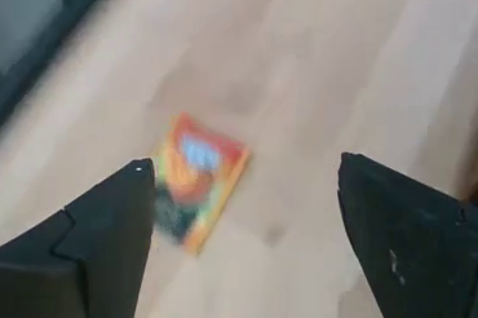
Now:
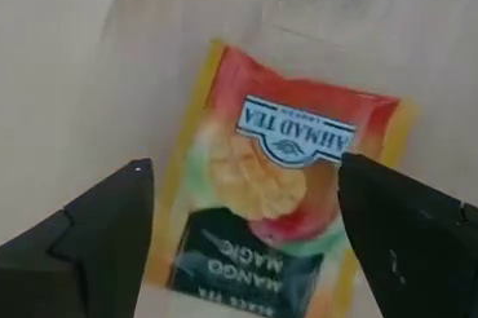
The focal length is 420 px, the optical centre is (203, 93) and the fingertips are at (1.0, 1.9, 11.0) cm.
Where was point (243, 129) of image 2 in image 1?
[179, 149]
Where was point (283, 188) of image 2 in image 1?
[189, 177]
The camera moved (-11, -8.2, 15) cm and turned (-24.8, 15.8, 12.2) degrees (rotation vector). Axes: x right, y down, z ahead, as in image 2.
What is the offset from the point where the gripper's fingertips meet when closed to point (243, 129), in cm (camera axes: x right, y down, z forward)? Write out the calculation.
Match in image 1: (179, 149)
Lens distortion: small
With the camera's turn undone = (179, 149) rotated by (24.8, -15.8, -12.2) degrees = (47, -21)
Shift in x = 47 - 243 = -196 px
Pixels from centre = 47 - 203 = -156 px
Depth = (focal length * move right - pixels from centre * move ahead) / shift = (420 * (-11) - (-156) * 15) / (-196) = (-4620 - (-2340)) / (-196) = -2280 / (-196) = 11.6 cm
Right of the camera = (x - centre x) * depth / focal length = (243 - 203) * 11.6 / 420 = 1.1 cm
Down from the camera = (y - centre y) * depth / focal length = (129 - 93) * 11.6 / 420 = 1.0 cm
Offset = (right, down, depth) - fingertips = (1.1, 1.0, 11.6) - (1.0, 1.9, 11.0) = (0.1, -0.9, 0.6) cm
Between the fingers? maybe
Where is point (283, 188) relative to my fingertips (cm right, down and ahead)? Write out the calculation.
Match in image 1: (189, 177)
Lens distortion: small
With the camera's turn undone = (189, 177) rotated by (24.8, -15.8, -12.2) degrees = (67, 6)
Shift in x = 67 - 283 = -216 px
Pixels from centre = 67 - 203 = -136 px
Depth = (focal length * move right - pixels from centre * move ahead) / shift = (420 * (-11) - (-136) * 15) / (-216) = (-4620 - (-2040)) / (-216) = -2580 / (-216) = 11.9 cm
Right of the camera = (x - centre x) * depth / focal length = (283 - 203) * 11.9 / 420 = 2.3 cm
Down from the camera = (y - centre y) * depth / focal length = (188 - 93) * 11.9 / 420 = 2.7 cm
Offset = (right, down, depth) - fingertips = (2.3, 2.7, 11.9) - (1.0, 1.9, 11.0) = (1.3, 0.8, 0.9) cm
Between the fingers? maybe
